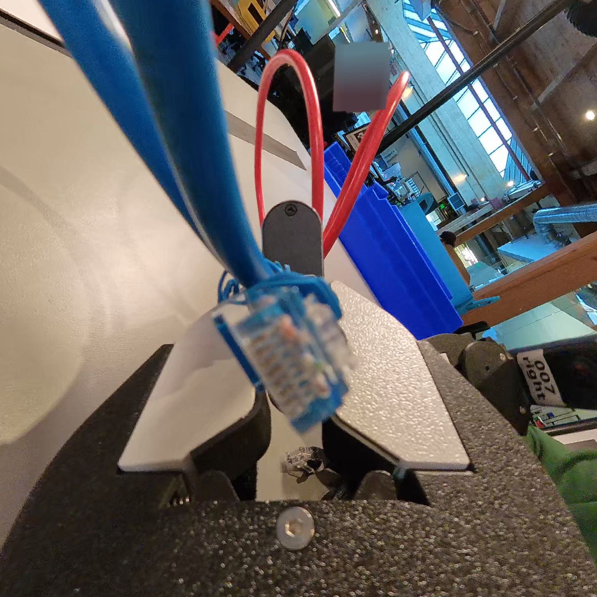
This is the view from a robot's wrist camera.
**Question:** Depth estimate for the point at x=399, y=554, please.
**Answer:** around 4.5 cm

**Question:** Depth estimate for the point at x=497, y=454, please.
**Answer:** around 6.3 cm

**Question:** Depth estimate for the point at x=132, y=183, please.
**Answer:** around 20.6 cm

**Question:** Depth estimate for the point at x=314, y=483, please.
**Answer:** around 19.3 cm

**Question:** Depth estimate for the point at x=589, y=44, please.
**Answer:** around 342.9 cm

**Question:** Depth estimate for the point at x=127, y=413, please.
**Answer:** around 7.1 cm

